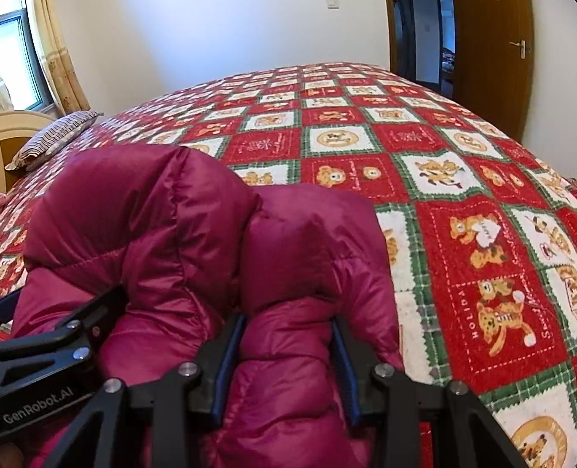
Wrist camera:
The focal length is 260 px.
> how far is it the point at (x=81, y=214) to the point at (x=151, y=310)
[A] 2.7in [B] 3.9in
A
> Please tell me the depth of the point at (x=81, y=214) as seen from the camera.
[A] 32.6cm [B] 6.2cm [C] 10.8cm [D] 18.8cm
C
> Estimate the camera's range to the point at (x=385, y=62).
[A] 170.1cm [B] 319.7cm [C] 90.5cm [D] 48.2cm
A
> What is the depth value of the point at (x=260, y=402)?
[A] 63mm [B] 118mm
A
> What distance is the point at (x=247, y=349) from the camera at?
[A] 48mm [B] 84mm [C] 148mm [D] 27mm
B
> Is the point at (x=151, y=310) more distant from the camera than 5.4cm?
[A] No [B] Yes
B
